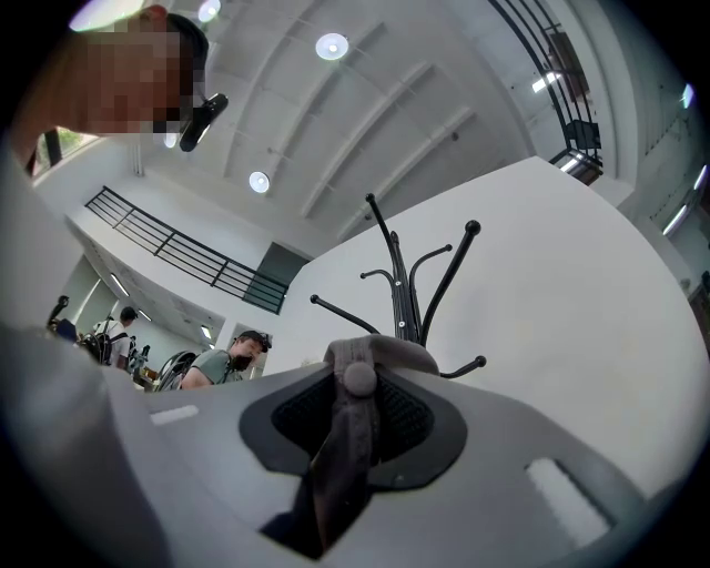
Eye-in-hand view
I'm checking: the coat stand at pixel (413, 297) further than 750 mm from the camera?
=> No
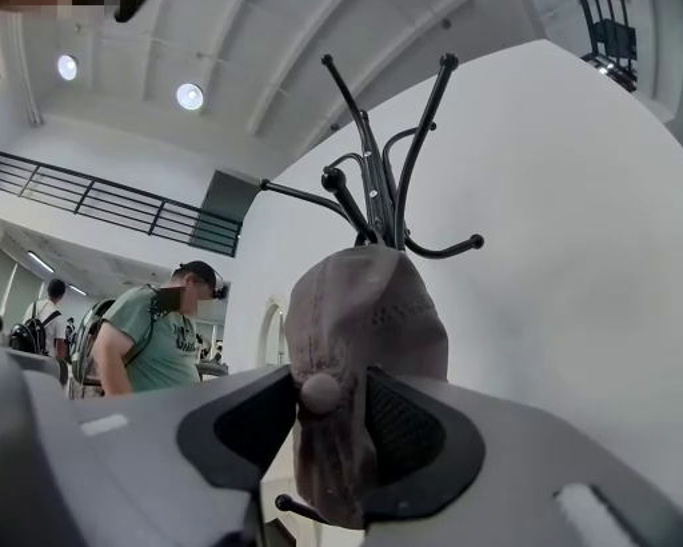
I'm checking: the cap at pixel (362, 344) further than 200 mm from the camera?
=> No
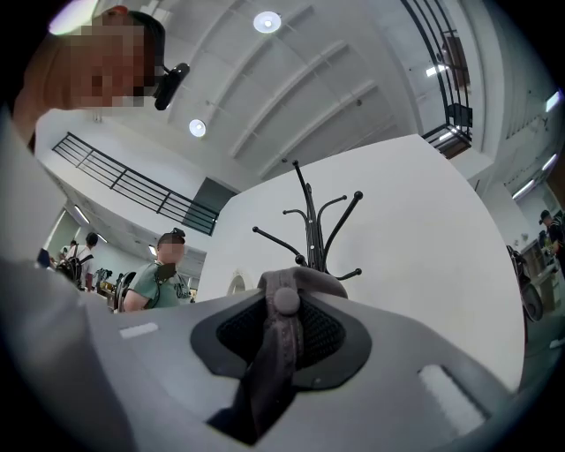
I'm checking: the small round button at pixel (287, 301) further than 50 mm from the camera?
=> Yes
